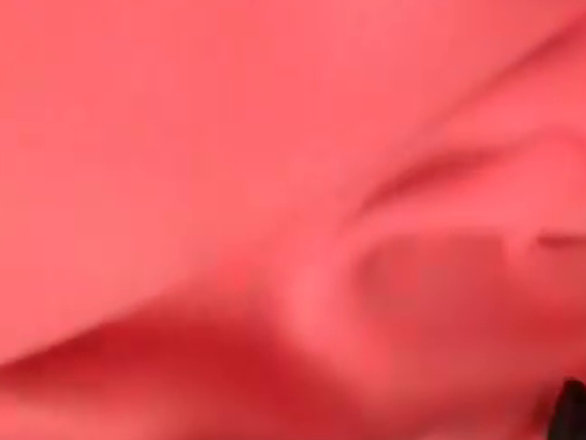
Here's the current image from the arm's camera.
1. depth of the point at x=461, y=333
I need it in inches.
about 5.0 inches
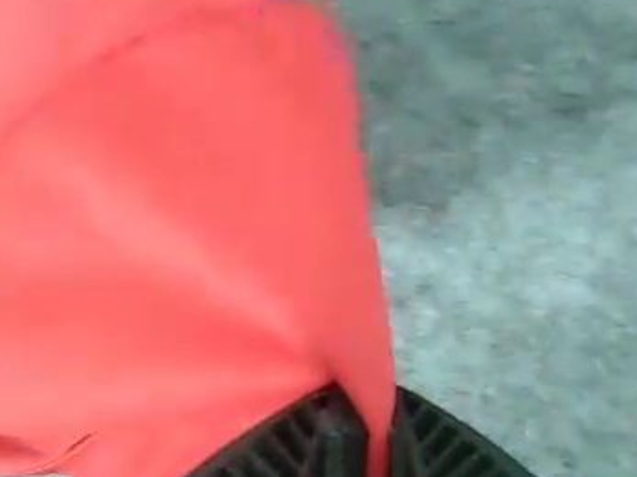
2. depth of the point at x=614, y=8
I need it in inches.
about 8.7 inches
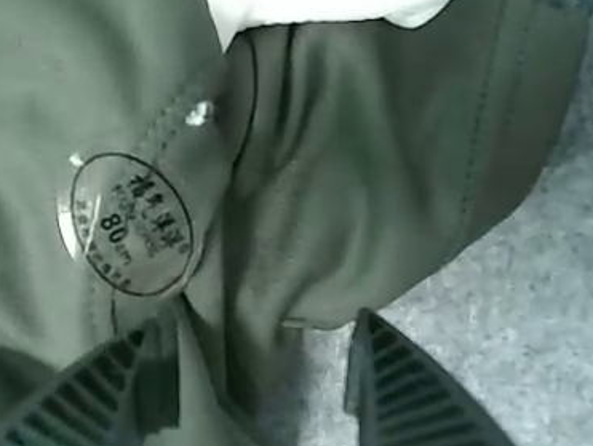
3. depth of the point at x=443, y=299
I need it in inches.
about 7.4 inches
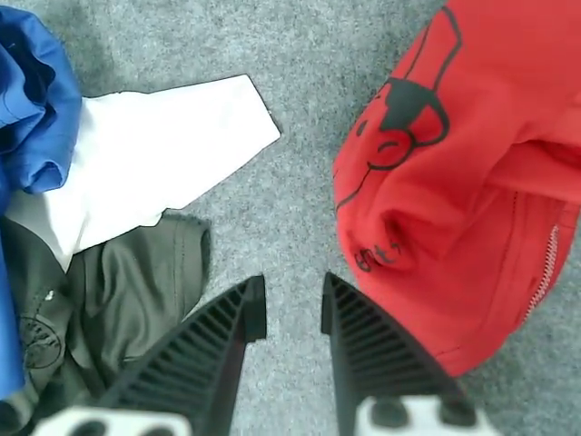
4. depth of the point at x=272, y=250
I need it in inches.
about 10.1 inches
